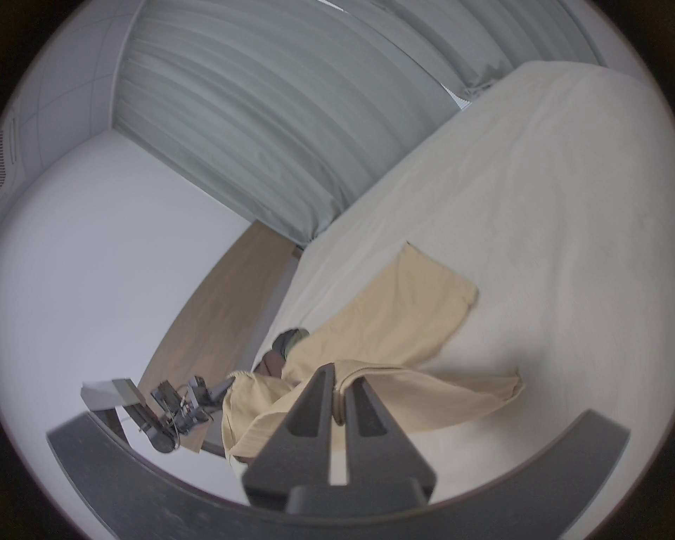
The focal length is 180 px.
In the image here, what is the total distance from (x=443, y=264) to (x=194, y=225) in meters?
1.484

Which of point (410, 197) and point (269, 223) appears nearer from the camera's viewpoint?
point (410, 197)

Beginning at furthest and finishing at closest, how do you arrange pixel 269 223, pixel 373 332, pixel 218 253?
pixel 269 223 > pixel 218 253 > pixel 373 332

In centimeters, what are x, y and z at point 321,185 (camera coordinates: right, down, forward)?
(-10.1, -54.3, 109.7)

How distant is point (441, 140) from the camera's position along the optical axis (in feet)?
1.980

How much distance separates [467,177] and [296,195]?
1076 mm

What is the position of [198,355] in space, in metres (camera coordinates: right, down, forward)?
(-0.702, 0.431, 0.729)

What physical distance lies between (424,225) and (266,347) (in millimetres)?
851

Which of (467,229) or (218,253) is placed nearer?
(467,229)

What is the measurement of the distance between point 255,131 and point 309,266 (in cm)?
90.2

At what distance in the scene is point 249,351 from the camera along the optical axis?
90.9cm

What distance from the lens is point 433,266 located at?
1.020ft

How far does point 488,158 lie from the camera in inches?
12.58

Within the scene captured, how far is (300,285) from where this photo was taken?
0.985 meters

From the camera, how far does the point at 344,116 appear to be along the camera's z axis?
2.606ft

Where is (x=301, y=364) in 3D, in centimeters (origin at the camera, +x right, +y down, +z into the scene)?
(-8.9, 23.6, 42.7)

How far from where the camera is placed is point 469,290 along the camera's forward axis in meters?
0.222

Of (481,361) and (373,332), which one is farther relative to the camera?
(373,332)

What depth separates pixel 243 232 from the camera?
125.0 cm

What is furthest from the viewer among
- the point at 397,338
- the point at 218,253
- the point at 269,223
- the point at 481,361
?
the point at 269,223

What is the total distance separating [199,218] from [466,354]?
1.604 m

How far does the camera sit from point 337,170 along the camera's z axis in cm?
103.1

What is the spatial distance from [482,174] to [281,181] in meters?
1.153
